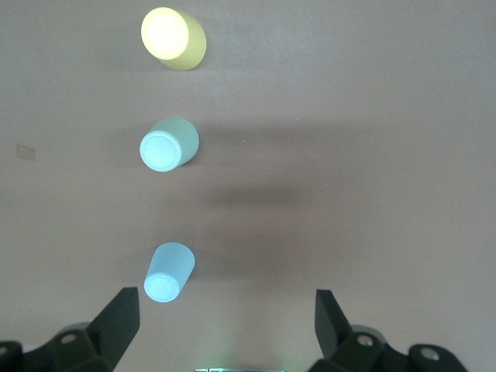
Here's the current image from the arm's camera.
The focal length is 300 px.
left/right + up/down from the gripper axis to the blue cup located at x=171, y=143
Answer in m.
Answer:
0.088 m to the left, 0.089 m up
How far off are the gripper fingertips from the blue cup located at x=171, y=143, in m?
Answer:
about 0.267 m
